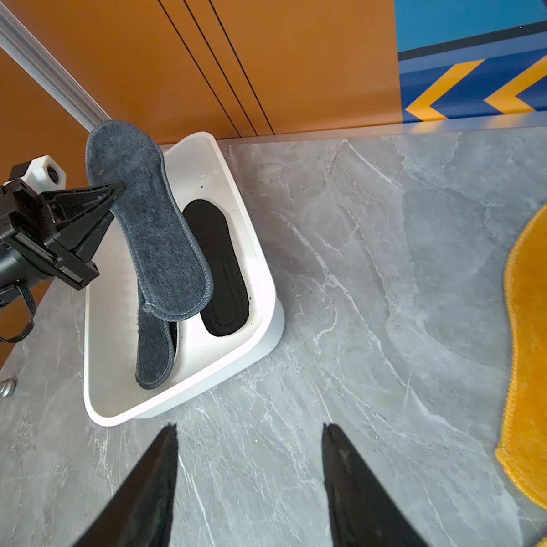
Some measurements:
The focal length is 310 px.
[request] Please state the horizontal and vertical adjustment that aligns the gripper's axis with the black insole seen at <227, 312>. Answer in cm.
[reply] left by 3 cm, down by 13 cm
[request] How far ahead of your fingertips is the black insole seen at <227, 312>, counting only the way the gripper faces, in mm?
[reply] 255 mm
